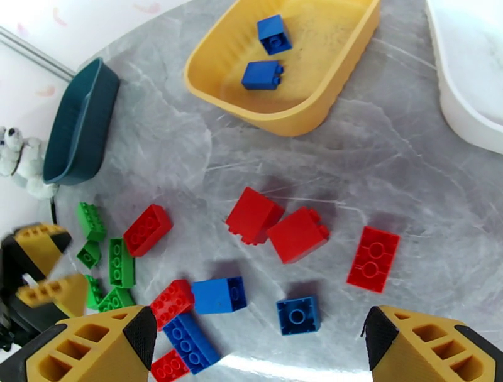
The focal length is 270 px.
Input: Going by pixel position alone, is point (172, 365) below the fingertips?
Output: Yes.
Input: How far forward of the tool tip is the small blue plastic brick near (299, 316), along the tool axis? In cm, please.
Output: 7.8 cm more.
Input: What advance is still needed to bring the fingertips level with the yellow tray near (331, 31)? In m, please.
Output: Roughly 0.271 m.
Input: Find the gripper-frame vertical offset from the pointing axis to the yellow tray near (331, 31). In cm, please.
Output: Shift 13.6 cm up.
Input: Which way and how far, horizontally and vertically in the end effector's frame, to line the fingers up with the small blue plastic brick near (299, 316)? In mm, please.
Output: Move 33 mm right and 103 mm down.
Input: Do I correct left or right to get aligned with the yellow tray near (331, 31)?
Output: Should be right.
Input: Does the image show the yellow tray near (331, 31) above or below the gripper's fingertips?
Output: In the image, the yellow tray near (331, 31) is above the gripper's fingertips.
